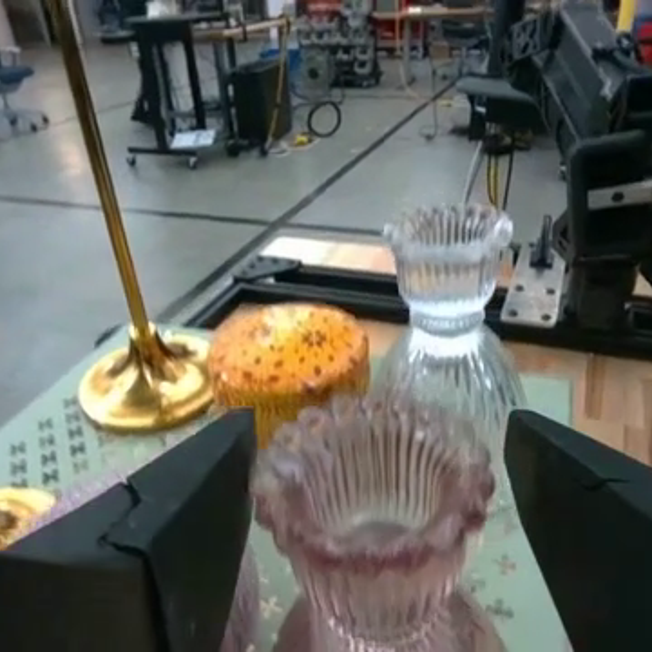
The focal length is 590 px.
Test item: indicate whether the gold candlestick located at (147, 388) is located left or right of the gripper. left
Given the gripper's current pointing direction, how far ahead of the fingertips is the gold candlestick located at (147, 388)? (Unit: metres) 0.126
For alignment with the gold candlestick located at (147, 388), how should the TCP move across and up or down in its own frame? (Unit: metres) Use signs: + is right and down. (-0.087, 0.050)
